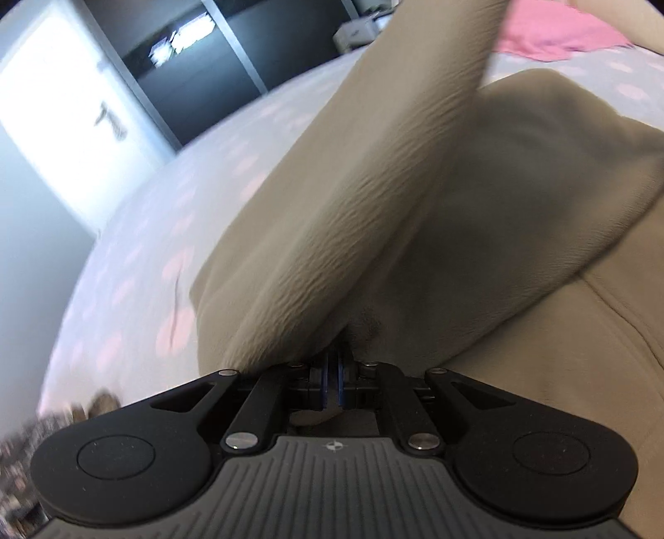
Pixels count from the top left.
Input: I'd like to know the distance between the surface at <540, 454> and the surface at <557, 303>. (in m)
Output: 0.139
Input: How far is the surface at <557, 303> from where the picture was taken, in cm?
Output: 15.1
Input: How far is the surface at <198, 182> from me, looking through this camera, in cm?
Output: 65.9
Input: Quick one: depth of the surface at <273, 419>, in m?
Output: 0.070
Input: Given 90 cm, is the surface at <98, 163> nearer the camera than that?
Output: no
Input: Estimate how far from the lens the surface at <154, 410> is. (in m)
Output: 0.063
